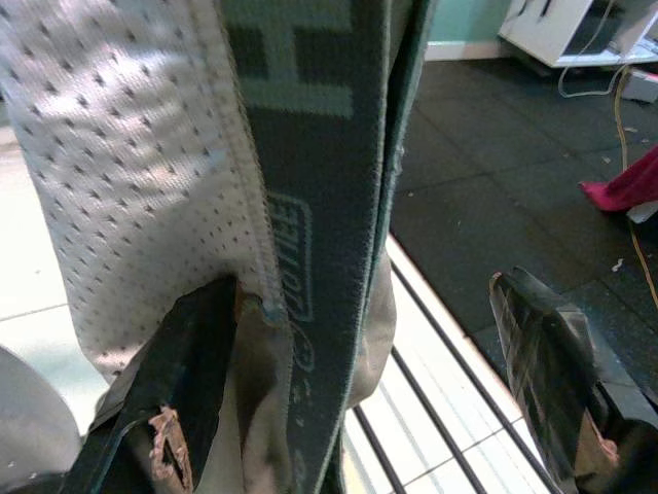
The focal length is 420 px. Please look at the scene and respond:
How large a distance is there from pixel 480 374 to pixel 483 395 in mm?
146

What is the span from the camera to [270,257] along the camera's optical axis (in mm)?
92

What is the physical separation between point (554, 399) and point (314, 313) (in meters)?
0.050

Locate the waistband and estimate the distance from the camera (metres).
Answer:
(318, 155), 0.073 metres

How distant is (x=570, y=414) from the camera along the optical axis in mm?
70

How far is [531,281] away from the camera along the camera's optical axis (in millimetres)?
94

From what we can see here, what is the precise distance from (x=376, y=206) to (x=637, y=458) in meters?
0.056

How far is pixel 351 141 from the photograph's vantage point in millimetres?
70

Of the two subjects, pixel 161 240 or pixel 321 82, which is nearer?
pixel 321 82

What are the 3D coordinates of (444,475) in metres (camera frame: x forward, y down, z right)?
(0.726, 0.412, 0.202)

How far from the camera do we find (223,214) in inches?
3.51

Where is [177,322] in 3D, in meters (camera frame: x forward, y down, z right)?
(0.079, 0.015, -0.030)

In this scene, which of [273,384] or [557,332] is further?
[273,384]

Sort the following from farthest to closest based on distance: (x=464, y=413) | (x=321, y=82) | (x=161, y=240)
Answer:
(x=464, y=413), (x=161, y=240), (x=321, y=82)

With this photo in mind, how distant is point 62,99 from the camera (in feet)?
0.241

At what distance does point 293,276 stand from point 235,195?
21 mm

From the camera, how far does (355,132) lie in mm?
69

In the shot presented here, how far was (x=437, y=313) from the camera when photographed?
92.0cm
